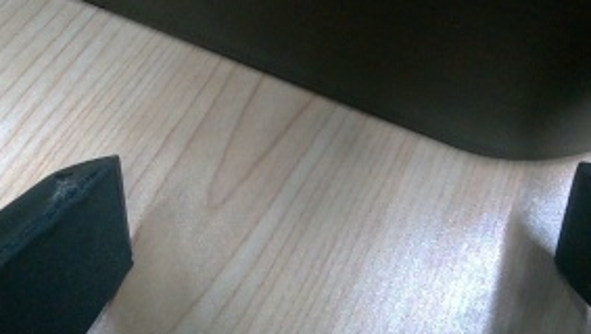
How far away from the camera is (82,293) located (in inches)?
2.82

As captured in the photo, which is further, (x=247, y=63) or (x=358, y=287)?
(x=247, y=63)

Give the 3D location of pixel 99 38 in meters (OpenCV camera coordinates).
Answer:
(-0.052, -0.034, 0.120)

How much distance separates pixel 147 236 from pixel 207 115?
0.105ft

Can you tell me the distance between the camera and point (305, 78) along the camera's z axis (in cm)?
10.8

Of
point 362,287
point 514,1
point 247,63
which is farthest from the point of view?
point 247,63

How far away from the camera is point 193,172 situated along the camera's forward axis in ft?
0.341

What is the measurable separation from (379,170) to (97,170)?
0.195 ft

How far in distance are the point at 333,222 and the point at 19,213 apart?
0.193 ft

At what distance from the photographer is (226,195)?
10.2 centimetres

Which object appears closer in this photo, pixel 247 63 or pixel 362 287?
pixel 362 287

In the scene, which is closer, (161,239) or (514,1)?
(514,1)

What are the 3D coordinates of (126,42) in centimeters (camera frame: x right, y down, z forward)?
(-4.5, -3.3, 12.0)

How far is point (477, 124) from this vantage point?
9.5cm

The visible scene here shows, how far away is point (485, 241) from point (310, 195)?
3.9 centimetres

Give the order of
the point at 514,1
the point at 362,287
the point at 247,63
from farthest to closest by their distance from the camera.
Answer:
1. the point at 247,63
2. the point at 362,287
3. the point at 514,1

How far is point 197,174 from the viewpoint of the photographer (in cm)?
10.4

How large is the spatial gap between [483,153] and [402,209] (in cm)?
2.4

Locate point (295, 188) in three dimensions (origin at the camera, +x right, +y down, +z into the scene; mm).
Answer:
(0, 5, 102)

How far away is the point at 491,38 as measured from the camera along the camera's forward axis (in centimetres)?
7.5

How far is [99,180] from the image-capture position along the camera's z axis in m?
0.075

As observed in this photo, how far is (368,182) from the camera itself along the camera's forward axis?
0.337 feet
